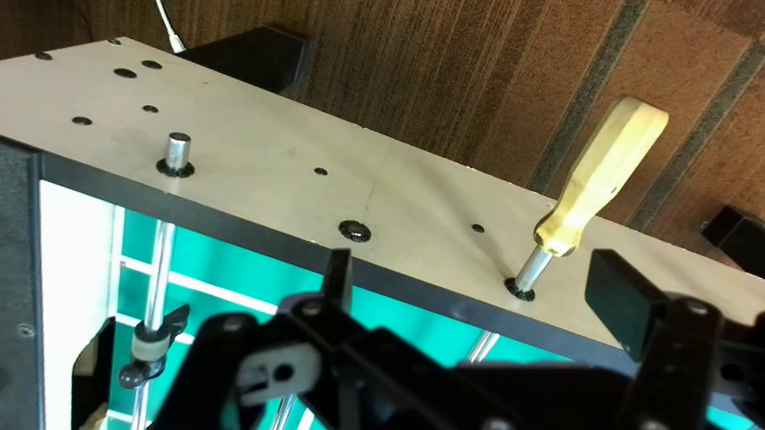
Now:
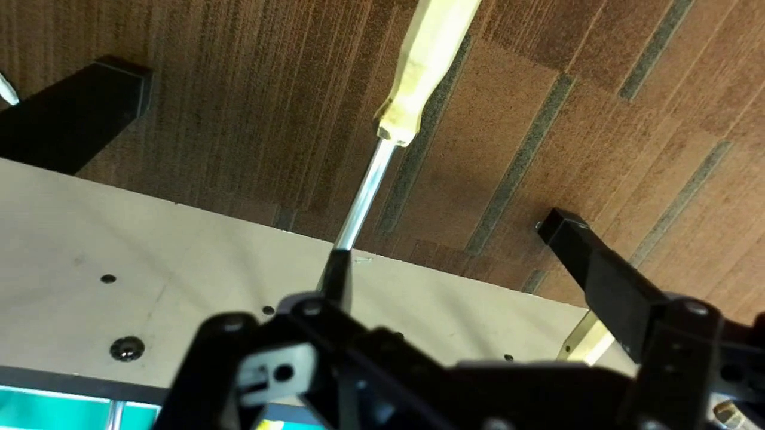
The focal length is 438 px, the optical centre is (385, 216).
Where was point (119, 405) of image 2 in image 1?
hidden
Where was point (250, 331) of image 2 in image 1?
on the gripper
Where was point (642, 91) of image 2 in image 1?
out of view
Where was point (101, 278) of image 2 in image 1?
[315, 170]
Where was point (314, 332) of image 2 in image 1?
on the gripper
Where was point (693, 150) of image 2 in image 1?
out of view
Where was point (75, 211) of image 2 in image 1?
[279, 116]
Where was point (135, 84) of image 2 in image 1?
[298, 47]
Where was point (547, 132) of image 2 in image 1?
[728, 113]
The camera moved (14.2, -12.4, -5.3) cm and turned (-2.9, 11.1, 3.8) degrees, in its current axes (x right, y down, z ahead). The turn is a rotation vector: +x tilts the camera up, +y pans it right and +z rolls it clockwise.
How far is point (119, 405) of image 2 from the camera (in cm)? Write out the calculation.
Same point in image 1: hidden, so can't triangulate
Depth by eye ~ 39.5 cm
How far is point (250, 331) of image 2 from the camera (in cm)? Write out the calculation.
Same point in image 1: it moves with the camera, so can't triangulate
Depth by eye ~ 10.5 cm
